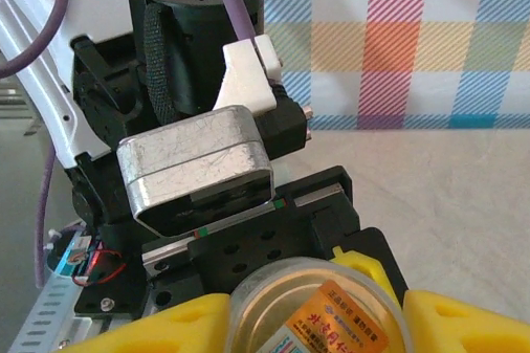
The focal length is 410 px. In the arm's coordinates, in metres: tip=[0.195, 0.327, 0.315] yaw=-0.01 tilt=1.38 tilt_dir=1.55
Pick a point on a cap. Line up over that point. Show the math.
Cap: pixel (314, 333)
Where the gripper would land: (310, 316)
Offset right in the image ≈ 0.000 m
Offset up in the image ≈ -0.007 m
Image right, in the arm's axes = (cos(yaw), sin(yaw)) = (cos(-0.01), sin(-0.01)) = (1.000, -0.010)
Image up, in the arm's axes = (-sin(yaw), cos(yaw)) = (0.010, 1.000)
Move = offset right · image right + offset up · image up = 0.000 · (1.000, -0.010) + (-0.007) · (0.010, 1.000) = (0.000, -0.007) m
New position = tip + move = (0.195, 0.327) + (0.000, -0.007) = (0.195, 0.320) m
Distance to move = √(0.000² + (-0.007)²) = 0.007 m
Already lined up (within 0.02 m)? 0.007 < 0.02, so yes
